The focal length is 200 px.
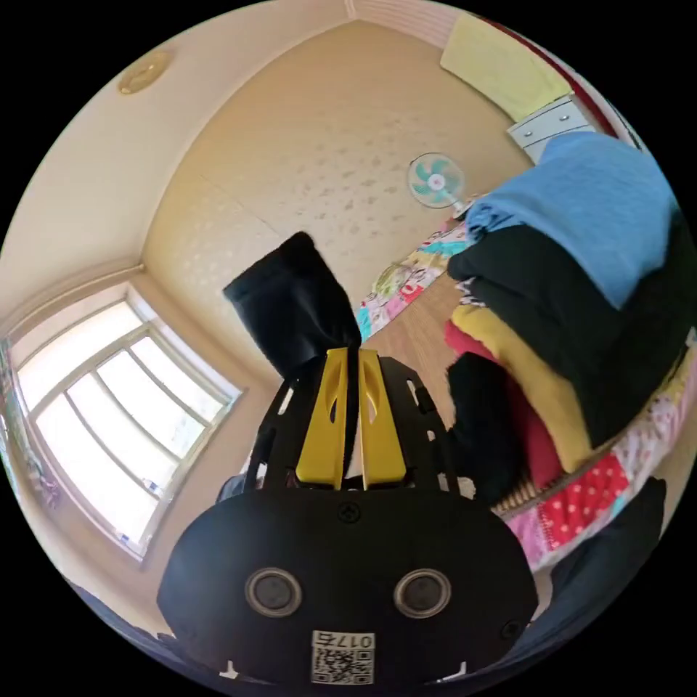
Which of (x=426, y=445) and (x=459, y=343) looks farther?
(x=459, y=343)

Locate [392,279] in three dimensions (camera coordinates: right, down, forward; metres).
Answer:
(0.263, -0.475, 1.192)

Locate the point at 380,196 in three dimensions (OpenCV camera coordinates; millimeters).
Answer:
(220, -1160, 1208)

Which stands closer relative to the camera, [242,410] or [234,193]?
[234,193]

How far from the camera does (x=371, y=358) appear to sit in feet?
0.360

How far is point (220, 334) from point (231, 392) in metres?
0.623

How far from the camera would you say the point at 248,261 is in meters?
1.481

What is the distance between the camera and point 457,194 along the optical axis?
1.013 m

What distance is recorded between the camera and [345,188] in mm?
1189

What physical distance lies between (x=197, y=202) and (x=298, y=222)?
0.989 meters

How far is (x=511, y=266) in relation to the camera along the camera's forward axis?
15.9 centimetres

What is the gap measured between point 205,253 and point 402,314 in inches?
69.92

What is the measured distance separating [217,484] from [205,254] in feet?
6.287

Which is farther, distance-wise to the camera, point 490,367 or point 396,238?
point 396,238

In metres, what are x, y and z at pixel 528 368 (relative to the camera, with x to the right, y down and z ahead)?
(0.188, 0.013, 0.164)

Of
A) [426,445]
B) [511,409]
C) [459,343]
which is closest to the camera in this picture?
[426,445]

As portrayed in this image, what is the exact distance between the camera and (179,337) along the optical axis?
1683 mm

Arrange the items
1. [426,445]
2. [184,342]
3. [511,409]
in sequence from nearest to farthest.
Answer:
[426,445]
[511,409]
[184,342]

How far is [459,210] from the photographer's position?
1.103m

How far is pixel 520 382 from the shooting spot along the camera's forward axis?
177 mm

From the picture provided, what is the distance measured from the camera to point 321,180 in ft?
3.792

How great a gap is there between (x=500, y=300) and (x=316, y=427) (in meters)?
0.254

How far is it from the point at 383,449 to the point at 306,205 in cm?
169.7
